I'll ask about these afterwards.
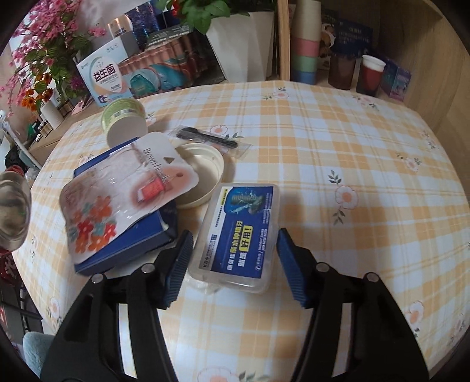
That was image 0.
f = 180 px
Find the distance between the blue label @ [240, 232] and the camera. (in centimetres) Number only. 11.2
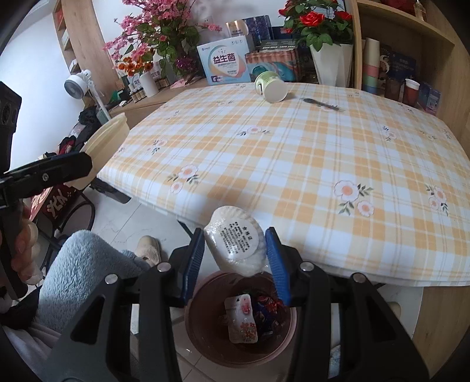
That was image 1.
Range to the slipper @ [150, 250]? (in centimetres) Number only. 70.2
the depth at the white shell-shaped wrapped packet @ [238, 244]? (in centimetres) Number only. 11.3
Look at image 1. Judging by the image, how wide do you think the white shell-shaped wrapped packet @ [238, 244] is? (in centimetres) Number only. 3.8
